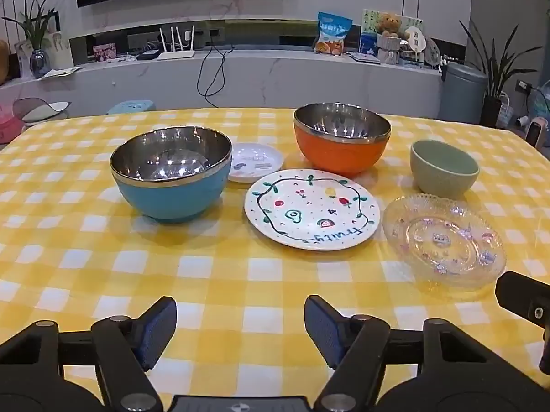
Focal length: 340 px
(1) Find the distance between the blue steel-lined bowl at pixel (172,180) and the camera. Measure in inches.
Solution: The depth is 11.3 in.
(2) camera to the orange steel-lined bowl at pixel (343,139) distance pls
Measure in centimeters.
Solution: The depth is 35.1 cm.
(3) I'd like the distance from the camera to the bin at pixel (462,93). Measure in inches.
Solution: Roughly 52.2 in from the viewpoint.
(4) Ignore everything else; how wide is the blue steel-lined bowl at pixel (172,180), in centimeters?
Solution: Looks like 10.9 cm.
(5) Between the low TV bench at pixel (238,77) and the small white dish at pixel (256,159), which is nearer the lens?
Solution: Closer: the small white dish
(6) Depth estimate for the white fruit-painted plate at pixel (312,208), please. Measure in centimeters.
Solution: Close to 35.0 cm.
